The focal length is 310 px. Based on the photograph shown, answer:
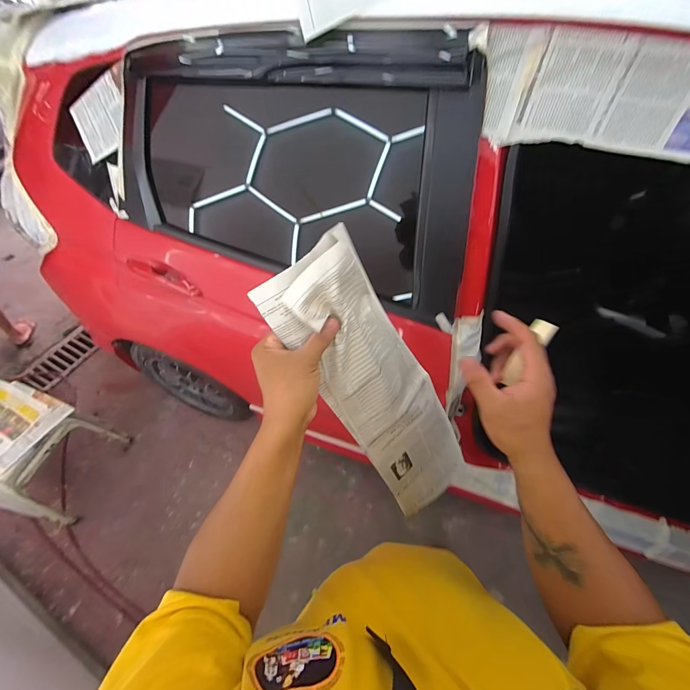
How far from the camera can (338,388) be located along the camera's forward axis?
1.308 ft

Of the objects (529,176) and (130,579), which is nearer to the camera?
(529,176)

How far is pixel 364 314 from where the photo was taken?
1.363ft

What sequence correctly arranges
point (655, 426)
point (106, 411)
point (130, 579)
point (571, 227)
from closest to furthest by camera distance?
point (655, 426) → point (571, 227) → point (130, 579) → point (106, 411)

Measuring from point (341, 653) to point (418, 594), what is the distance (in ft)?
0.45

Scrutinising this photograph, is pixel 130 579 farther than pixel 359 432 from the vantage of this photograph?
Yes

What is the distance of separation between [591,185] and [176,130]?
1.92 m

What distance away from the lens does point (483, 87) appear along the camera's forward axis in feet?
1.52

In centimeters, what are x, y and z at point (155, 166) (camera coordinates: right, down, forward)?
(-98.5, -92.8, 162.0)

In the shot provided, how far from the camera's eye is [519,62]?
0.45m

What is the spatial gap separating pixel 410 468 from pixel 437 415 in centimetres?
9.9

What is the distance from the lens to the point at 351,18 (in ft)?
1.61

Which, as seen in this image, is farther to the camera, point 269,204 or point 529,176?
point 269,204

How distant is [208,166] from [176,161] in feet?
0.60

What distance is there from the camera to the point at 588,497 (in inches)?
44.83

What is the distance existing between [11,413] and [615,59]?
2.04m

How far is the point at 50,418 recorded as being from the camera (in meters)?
1.25

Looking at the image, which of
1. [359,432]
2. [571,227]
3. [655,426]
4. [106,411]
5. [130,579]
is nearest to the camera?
[359,432]

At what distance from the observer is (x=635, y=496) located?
1168 mm

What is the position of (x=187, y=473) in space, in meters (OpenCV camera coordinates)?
(-0.766, 0.626, 1.515)

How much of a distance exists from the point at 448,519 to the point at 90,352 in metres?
2.41

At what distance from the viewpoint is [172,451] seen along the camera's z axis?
1556 millimetres

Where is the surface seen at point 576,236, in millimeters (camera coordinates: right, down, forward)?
(902, -421, 1213)
